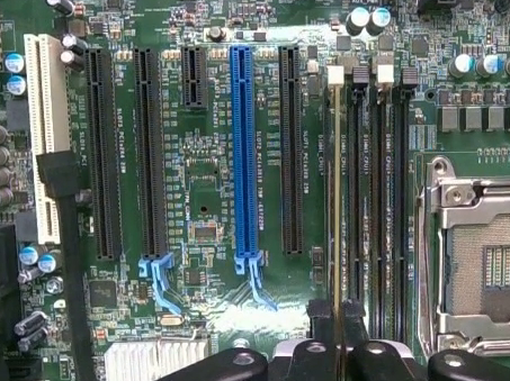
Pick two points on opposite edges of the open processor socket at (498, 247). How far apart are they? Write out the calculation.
Physical size: about 8.3 cm
Edge pixels: (498, 179), (498, 355)
Size in the image = 355 - 179 = 176 px
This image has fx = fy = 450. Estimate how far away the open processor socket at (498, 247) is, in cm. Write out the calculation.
Distance = focal length * physical size / size in the image = 450 * 8.3 / 176 = 21.2 cm
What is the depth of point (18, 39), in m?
0.190
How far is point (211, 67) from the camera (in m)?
0.194
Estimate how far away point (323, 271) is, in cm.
20.4
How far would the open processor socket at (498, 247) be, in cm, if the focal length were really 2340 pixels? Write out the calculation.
Distance = focal length * physical size / size in the image = 2340 * 8.3 / 176 = 110.4 cm
